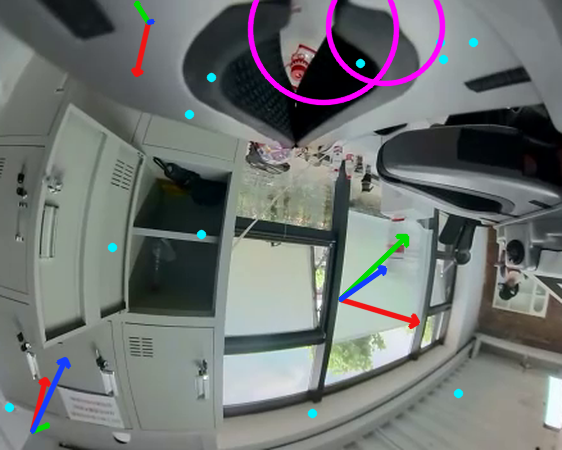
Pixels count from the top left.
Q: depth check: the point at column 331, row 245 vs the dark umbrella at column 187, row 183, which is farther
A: point at column 331, row 245
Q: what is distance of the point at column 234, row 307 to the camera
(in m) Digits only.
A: 1.27
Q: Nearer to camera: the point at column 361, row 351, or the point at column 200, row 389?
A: point at column 200, row 389
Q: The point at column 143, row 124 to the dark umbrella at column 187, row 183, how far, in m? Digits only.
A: 0.21
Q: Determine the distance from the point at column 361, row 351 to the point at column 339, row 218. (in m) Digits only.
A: 1.43
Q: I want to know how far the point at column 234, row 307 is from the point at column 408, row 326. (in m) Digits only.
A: 2.22
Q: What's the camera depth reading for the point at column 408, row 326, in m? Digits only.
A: 2.00
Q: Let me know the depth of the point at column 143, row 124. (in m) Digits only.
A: 0.45
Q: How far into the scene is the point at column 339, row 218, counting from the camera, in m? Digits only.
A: 1.52
